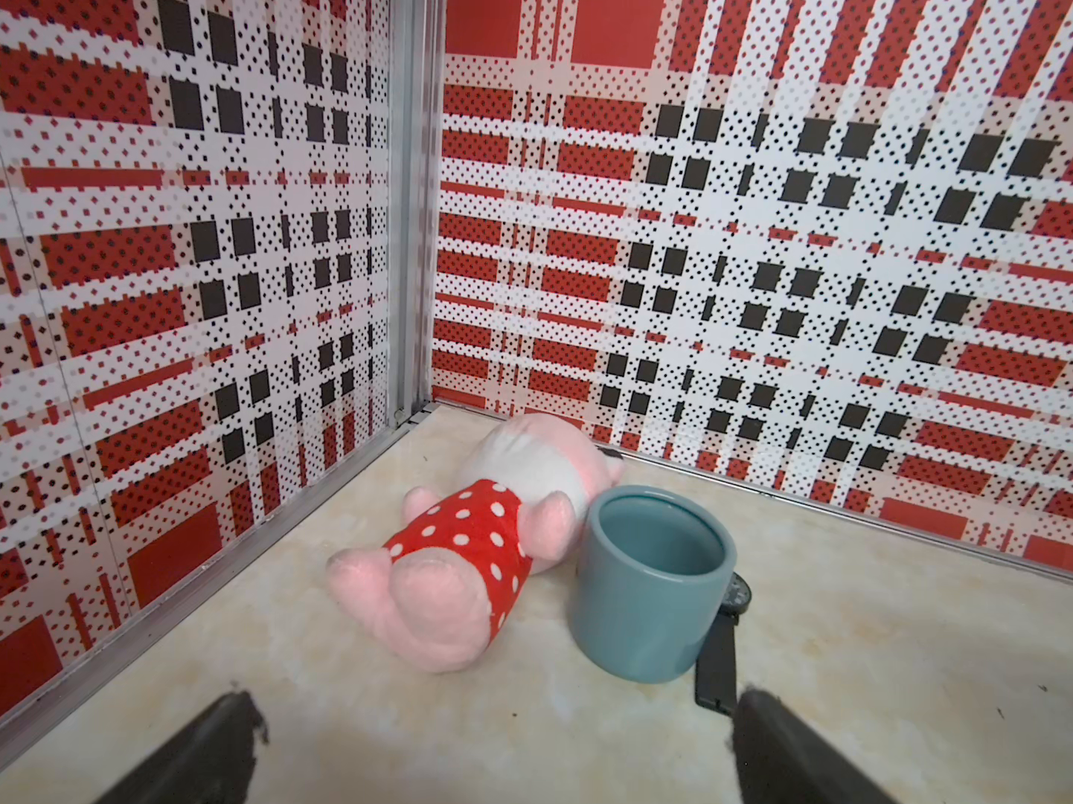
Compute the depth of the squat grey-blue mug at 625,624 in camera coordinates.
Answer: The squat grey-blue mug at 625,624 has a depth from the camera of 25.4 centimetres.
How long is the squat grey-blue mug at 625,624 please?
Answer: Measured end to end, the squat grey-blue mug at 625,624 is approximately 10.0 centimetres.
